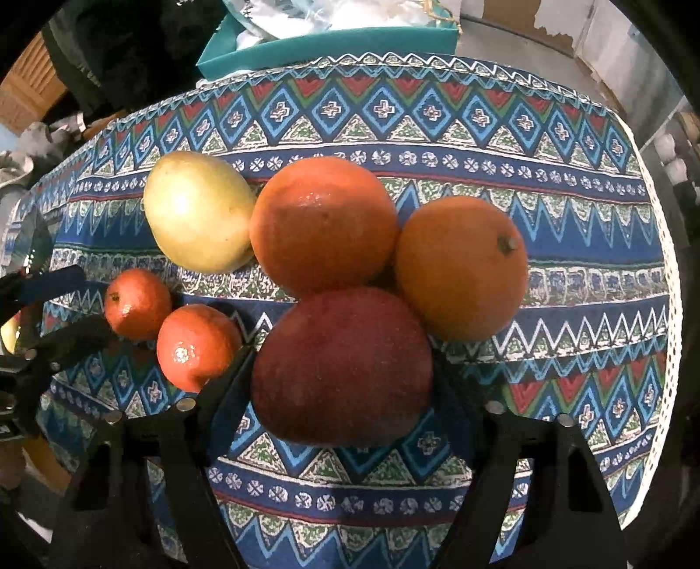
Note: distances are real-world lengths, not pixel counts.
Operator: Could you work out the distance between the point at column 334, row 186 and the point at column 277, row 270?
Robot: 42mm.
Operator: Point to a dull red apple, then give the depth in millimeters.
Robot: column 344, row 365, 76mm
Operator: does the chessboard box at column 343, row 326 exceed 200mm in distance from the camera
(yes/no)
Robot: Not in this picture.
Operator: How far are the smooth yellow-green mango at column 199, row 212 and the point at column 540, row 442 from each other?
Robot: 157mm.
